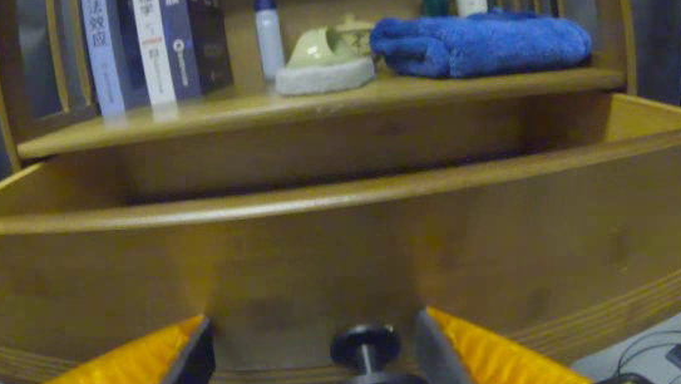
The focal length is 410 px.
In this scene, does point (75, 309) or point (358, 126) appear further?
point (358, 126)

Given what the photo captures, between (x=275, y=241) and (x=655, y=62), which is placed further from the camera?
(x=655, y=62)

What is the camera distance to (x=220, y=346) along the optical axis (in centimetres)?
15.1

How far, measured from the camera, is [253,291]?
5.53 inches

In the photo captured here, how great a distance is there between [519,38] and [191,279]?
310 millimetres

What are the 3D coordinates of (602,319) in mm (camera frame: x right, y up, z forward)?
(132, -76, 166)

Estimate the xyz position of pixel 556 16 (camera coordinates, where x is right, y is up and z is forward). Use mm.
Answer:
(232, 204, 352)

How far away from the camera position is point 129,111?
418 mm

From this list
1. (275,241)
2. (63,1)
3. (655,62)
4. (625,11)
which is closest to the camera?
(275,241)

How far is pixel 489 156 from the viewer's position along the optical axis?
44.7cm

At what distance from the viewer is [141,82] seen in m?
0.450

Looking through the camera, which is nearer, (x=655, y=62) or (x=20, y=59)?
(x=20, y=59)

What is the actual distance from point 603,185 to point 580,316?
77mm

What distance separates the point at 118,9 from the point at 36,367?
45.0cm

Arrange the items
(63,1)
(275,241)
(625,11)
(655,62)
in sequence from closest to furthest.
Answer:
(275,241) < (625,11) < (63,1) < (655,62)

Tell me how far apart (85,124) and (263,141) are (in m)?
0.191

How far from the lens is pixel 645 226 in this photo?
14.8cm

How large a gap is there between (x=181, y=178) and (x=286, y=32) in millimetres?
309

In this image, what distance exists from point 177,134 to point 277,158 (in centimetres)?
15.6

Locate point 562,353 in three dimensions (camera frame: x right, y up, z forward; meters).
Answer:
(0.113, -0.096, 0.172)

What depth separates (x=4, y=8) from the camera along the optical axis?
0.229m

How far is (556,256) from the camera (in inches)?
5.79

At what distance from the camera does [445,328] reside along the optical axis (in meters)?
0.132
